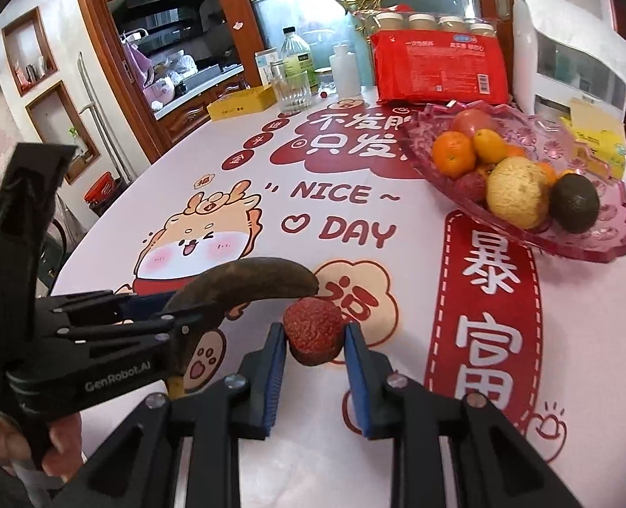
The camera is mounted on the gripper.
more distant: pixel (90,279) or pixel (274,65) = pixel (274,65)
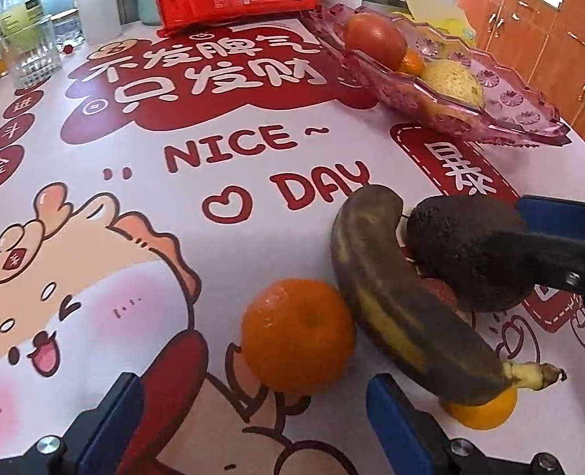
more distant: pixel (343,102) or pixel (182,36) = pixel (182,36)
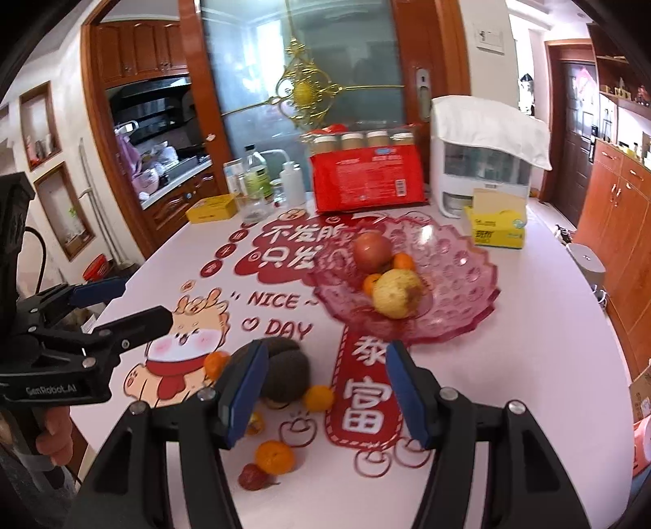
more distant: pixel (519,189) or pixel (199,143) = pixel (199,143)
